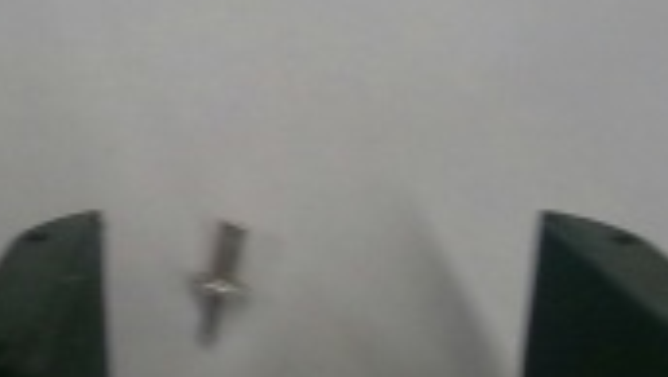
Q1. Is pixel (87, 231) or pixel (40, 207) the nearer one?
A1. pixel (87, 231)

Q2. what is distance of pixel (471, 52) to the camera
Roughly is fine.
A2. around 142 mm

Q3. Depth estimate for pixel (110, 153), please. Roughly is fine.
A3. around 137 mm

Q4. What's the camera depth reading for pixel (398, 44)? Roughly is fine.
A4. around 143 mm

